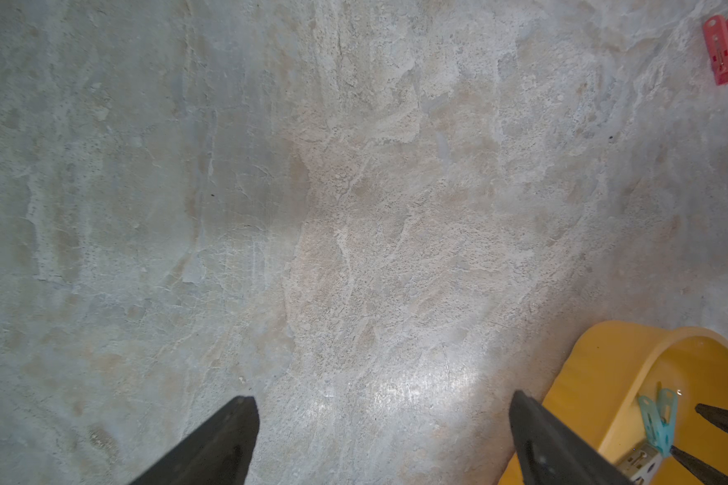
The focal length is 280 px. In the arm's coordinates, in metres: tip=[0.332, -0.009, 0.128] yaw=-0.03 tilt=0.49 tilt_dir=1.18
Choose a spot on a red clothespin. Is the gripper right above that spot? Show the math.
Red clothespin: at (716, 25)
Spot straight below the gripper: (359, 314)
Gap right in the image ≈ 0.319 m
Gap up in the image ≈ 0.233 m
Image right, in the arm's axes = (cos(yaw), sin(yaw)) = (cos(-0.03), sin(-0.03)) = (1.000, -0.030)
Image up, in the arm's axes = (-sin(yaw), cos(yaw)) = (0.030, 1.000)
Move = gap right × image right + gap up × image up = 0.319 × (1.000, -0.030) + 0.233 × (0.030, 1.000) = (0.326, 0.223) m
New position = tip + move = (0.332, -0.009) + (0.326, 0.223) = (0.658, 0.214) m
Distance to move = √(0.326² + 0.223²) = 0.395 m
Lined up (within 0.02 m)? 0.395 ≥ 0.02, so no
